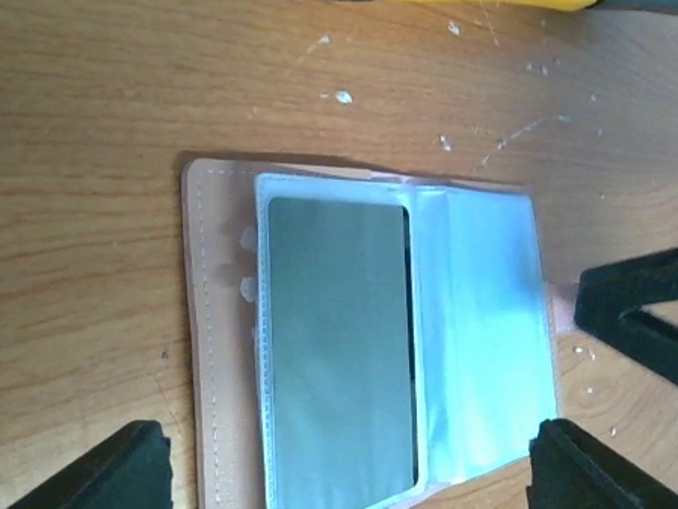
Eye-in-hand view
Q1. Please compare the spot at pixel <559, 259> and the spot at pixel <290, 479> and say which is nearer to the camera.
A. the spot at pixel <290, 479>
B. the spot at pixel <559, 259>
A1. A. the spot at pixel <290, 479>

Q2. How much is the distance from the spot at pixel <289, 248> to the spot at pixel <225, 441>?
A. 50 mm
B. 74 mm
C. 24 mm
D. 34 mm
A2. A. 50 mm

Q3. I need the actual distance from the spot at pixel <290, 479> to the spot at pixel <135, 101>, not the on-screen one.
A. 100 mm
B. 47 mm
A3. A. 100 mm

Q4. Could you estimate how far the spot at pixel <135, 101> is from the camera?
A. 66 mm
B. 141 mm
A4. B. 141 mm

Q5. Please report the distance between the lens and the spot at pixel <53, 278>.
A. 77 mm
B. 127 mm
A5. B. 127 mm

